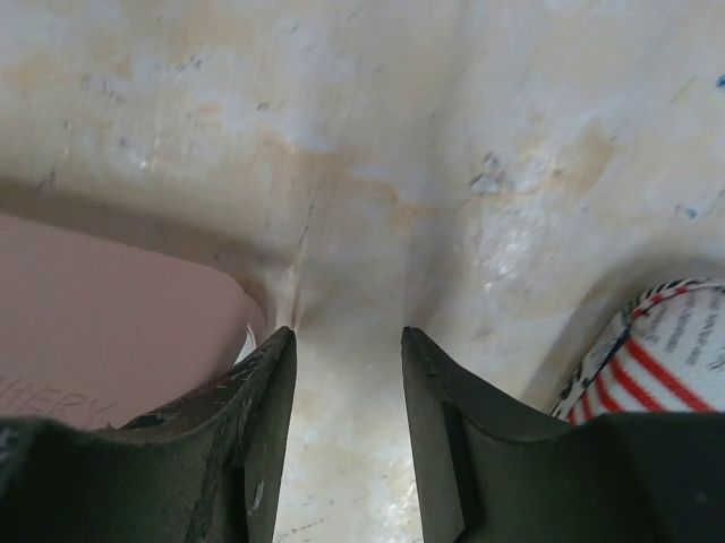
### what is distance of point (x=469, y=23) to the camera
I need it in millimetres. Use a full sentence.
Point (x=469, y=23) is at a depth of 114 millimetres.

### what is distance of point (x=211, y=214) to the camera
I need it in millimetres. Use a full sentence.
Point (x=211, y=214) is at a depth of 141 millimetres.

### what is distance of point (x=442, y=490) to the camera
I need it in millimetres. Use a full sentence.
Point (x=442, y=490) is at a depth of 84 millimetres.

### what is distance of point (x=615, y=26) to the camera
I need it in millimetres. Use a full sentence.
Point (x=615, y=26) is at a depth of 111 millimetres.

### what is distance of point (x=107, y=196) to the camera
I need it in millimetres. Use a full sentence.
Point (x=107, y=196) is at a depth of 142 millimetres.

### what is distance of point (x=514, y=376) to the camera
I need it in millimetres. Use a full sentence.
Point (x=514, y=376) is at a depth of 154 millimetres.

